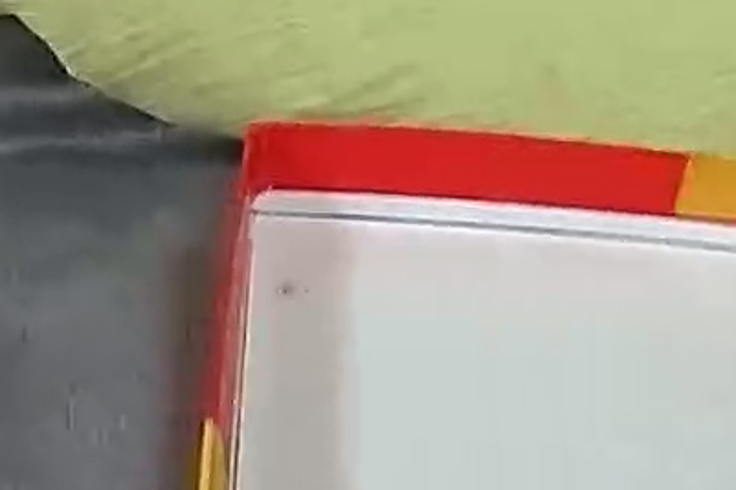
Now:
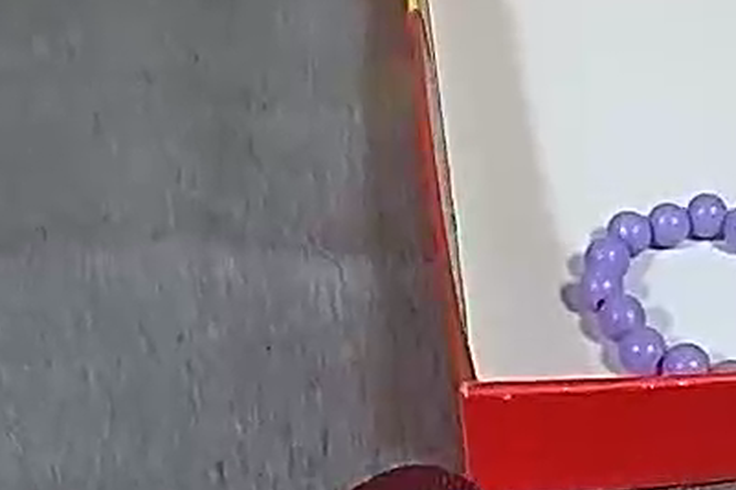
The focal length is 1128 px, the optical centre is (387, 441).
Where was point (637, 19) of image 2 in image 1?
[497, 475]
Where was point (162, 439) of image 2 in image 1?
out of view
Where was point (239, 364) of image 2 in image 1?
out of view
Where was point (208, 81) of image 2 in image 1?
out of view
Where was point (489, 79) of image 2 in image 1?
out of view
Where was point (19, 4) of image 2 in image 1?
out of view
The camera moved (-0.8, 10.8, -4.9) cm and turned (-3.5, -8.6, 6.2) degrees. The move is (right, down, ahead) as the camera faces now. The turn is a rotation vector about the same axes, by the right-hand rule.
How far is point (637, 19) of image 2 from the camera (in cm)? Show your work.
In image 1: (497, 475)
Lens distortion: too large to triangulate
Depth by eye: about 30.0 cm
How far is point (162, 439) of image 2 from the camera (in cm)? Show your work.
In image 1: out of view, so can't triangulate
Depth by eye: about 21.4 cm
